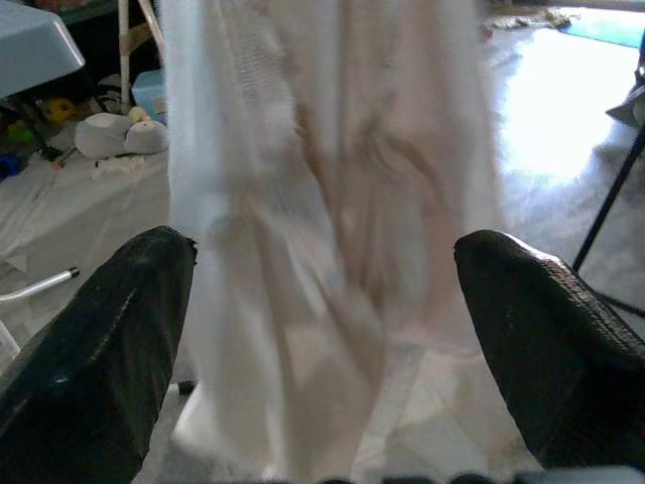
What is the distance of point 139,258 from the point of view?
7.9 centimetres

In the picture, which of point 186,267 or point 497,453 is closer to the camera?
point 186,267

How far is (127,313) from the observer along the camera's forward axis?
0.07 metres

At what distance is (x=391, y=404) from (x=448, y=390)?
0.12 metres

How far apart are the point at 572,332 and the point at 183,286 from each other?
7.5 centimetres

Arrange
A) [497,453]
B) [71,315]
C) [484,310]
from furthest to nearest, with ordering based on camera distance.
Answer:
1. [497,453]
2. [484,310]
3. [71,315]

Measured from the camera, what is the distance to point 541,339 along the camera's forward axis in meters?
0.07

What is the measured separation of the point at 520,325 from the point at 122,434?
0.227ft

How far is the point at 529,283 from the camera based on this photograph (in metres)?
0.07

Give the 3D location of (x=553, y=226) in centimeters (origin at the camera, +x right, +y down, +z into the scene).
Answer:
(63.7, -3.0, 112.3)

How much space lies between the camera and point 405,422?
803 millimetres

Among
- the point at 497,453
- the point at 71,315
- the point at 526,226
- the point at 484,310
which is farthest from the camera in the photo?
the point at 526,226

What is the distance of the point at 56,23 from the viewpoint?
40.4 cm

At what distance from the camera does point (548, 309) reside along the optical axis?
6.7 cm

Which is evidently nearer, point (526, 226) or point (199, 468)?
point (199, 468)

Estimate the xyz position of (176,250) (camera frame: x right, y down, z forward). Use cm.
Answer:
(-3.2, 0.3, 9.1)

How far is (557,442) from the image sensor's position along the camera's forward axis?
66mm

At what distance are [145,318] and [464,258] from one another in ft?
0.23

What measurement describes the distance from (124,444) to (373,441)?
0.82 m

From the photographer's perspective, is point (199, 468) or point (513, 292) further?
point (199, 468)

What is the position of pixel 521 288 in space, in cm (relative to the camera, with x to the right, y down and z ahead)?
(3.6, 0.9, 7.4)

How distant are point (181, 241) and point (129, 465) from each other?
1.84 inches

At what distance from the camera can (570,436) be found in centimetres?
6.3
